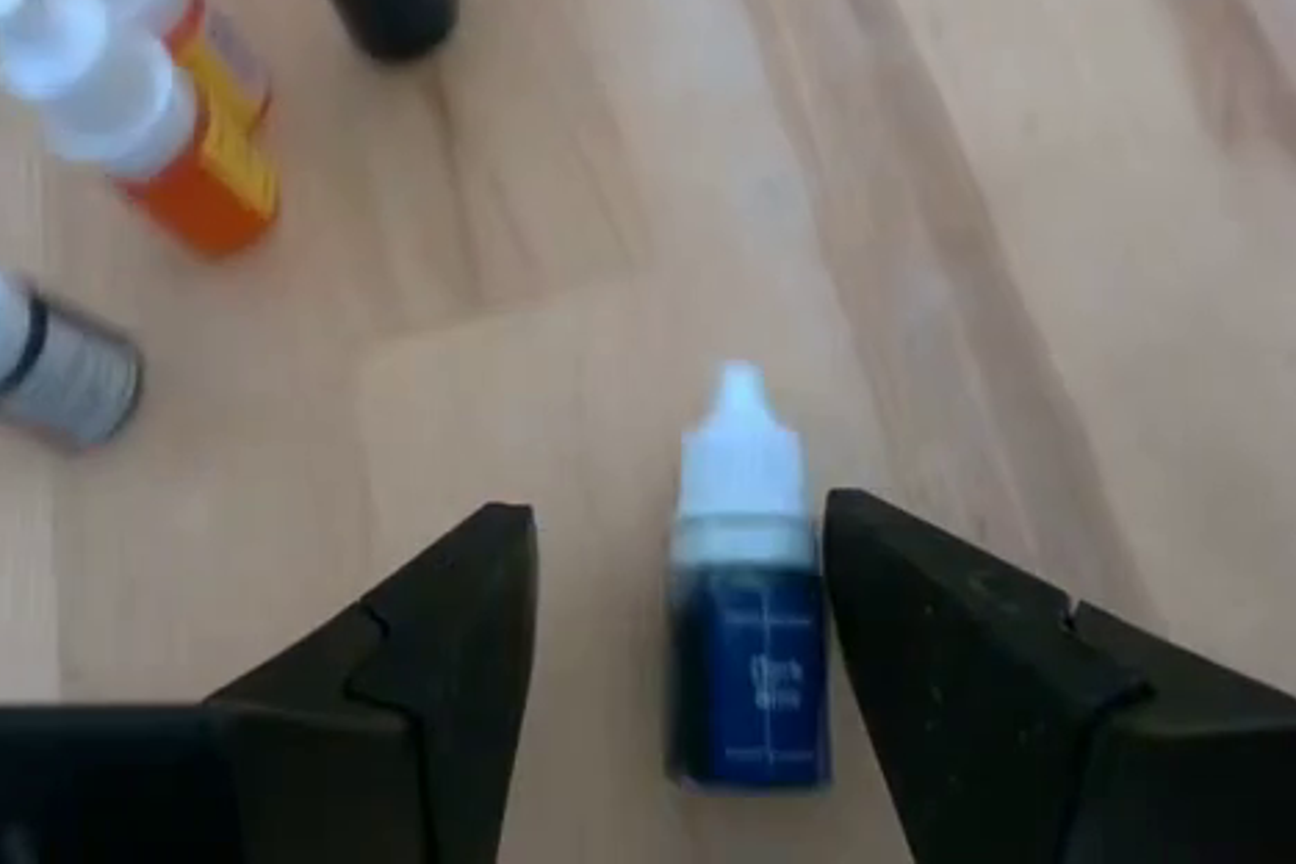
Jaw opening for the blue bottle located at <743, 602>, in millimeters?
16 millimeters

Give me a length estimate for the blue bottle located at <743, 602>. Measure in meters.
It's about 0.051 meters long.

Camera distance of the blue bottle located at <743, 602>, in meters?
About 0.097 meters from the camera.

